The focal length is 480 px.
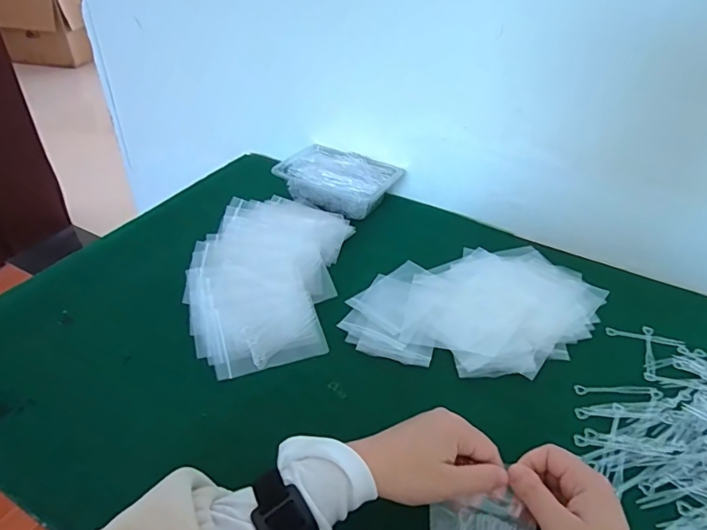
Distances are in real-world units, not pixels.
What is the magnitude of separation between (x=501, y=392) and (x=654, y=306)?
0.27m

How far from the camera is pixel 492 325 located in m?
0.54

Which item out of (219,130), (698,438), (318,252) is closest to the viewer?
(698,438)

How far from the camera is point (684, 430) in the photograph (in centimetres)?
45.9

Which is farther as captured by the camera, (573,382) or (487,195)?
(487,195)

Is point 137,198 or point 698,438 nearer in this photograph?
point 698,438

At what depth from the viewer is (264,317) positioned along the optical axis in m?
0.54

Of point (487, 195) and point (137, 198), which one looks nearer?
point (487, 195)

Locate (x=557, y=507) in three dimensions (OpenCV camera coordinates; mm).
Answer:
(144, 171, 337)

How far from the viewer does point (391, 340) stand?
0.53 metres

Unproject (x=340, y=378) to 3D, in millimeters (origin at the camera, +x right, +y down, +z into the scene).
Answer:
(-14, 120, 504)

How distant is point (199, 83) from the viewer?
1.04m

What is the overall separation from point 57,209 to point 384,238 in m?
2.19

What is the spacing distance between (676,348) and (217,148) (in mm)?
992

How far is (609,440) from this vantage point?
0.45 metres

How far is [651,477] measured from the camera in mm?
424

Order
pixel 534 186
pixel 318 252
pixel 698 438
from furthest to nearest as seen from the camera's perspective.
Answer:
1. pixel 534 186
2. pixel 318 252
3. pixel 698 438

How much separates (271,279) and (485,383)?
271 millimetres

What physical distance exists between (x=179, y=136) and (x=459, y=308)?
32.57 inches

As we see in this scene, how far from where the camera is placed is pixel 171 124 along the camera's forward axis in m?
1.08

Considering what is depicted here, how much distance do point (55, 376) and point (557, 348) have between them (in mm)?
604

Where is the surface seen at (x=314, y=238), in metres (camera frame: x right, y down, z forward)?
(-0.051, -0.035, 0.625)

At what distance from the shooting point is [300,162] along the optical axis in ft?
2.49
